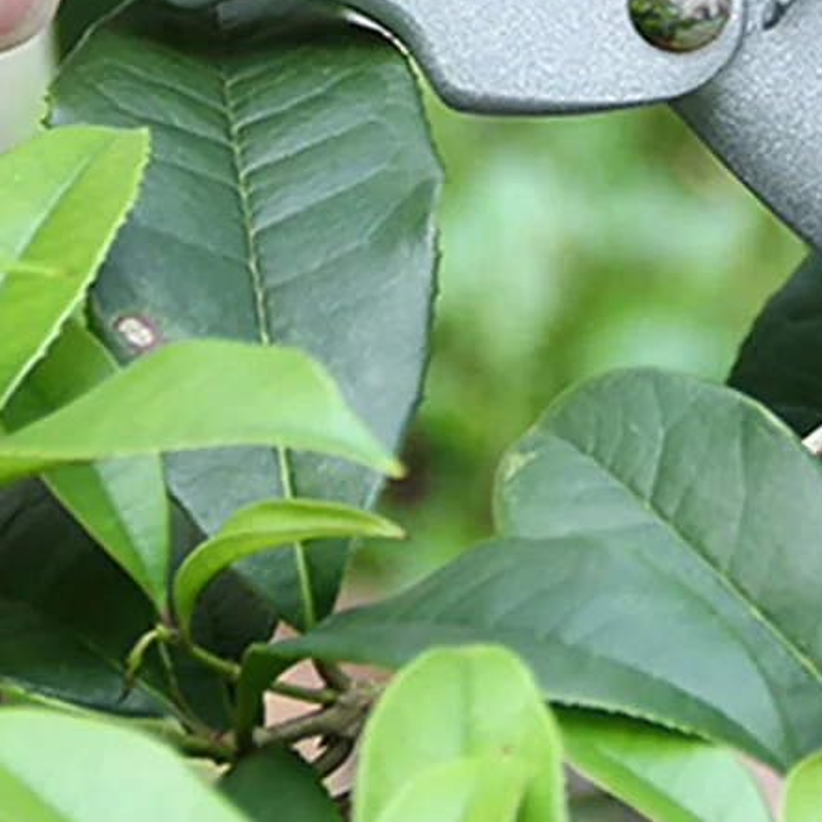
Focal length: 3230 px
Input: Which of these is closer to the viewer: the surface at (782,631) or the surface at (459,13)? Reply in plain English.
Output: That's the surface at (782,631).
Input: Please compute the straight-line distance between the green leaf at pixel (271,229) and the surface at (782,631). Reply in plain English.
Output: That's roughly 6.7 cm.
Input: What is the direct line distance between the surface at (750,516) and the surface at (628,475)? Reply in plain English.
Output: It comes to 1.1 cm.
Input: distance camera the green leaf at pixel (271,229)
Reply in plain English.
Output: About 30.1 cm.
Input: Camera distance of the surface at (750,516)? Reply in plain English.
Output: The depth is 26.8 cm.
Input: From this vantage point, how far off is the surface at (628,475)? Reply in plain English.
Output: About 27.3 cm from the camera.
